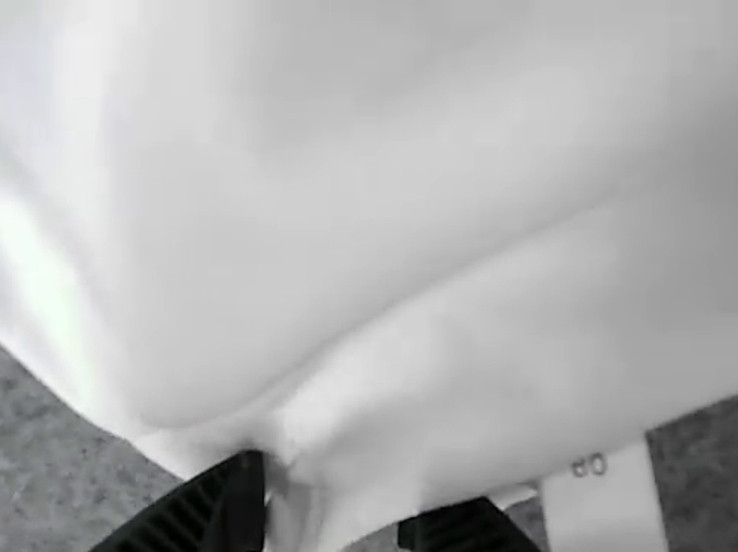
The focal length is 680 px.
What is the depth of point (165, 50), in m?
0.090
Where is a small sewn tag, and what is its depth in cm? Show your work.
Pixel: (601, 504)
Opposite edges: (546, 531), (660, 508)
Size in the image = sqrt((660 - 546)^2 + (531 - 508)^2) = 116 px
Real size ≈ 1.9 cm
Depth = focal length * real size / size in the image = 680 * 1.9 / 116 = 11.1 cm
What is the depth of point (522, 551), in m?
0.099
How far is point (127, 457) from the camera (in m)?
0.124
